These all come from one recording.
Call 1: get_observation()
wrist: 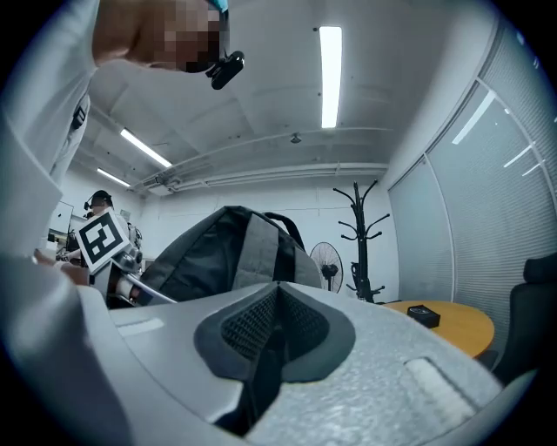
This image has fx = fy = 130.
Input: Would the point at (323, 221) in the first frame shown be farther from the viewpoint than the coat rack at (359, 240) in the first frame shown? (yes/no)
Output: Yes
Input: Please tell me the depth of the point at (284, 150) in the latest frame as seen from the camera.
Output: About 2.57 m.
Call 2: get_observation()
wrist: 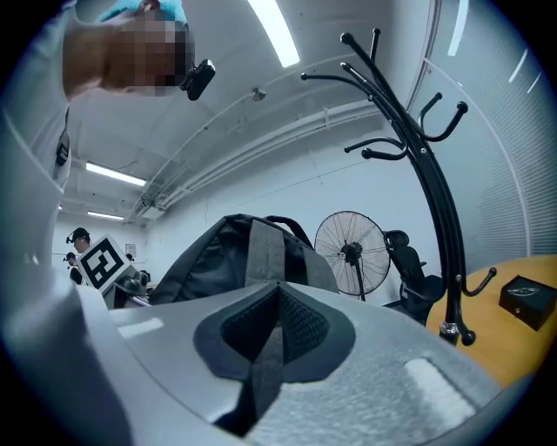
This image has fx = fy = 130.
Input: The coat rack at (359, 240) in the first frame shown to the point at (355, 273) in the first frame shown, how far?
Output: Around 1.08 m, point to point.
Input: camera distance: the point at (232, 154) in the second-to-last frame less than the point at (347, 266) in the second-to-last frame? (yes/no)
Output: No
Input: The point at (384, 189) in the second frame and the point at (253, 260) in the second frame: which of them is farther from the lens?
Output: The point at (384, 189) in the second frame, it's more distant.
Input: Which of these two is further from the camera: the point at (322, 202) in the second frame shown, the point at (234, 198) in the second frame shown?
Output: Probably the point at (234, 198) in the second frame shown.
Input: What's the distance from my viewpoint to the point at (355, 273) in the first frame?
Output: It's roughly 1.48 m from the lens.
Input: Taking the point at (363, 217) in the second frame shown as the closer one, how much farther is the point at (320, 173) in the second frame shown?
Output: 0.81 m more distance.
